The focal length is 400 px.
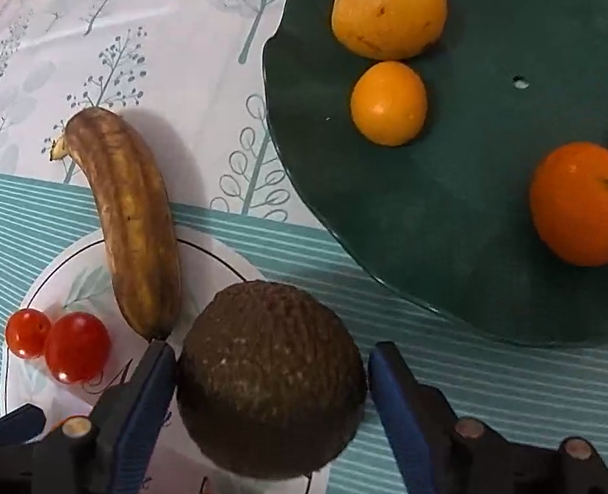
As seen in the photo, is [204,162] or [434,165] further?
[204,162]

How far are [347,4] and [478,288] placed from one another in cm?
12.7

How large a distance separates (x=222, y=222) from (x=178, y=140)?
0.193 feet

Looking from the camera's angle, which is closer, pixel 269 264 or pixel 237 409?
pixel 237 409

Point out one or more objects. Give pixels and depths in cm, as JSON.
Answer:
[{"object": "green plate", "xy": [466, 220], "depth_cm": 14.8}, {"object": "banana", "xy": [140, 220], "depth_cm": 15.6}, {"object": "avocado", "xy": [271, 380], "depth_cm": 9.9}]

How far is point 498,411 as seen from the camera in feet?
0.43

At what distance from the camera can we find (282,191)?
0.18m

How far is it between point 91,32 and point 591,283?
1.210 ft

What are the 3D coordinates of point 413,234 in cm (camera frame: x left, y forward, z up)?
(-4.0, 14.4, 0.5)

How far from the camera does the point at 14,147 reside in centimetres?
24.4

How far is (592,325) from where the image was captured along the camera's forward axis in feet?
0.36

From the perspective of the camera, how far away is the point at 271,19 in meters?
0.21

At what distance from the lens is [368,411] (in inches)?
5.72

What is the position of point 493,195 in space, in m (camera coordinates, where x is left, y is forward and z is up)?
(-0.078, 0.148, 0.021)

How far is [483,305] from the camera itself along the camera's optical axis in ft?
0.41

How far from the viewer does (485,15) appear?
17.1 centimetres

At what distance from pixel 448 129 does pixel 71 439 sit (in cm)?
17.2

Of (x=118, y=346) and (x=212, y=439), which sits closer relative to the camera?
(x=212, y=439)
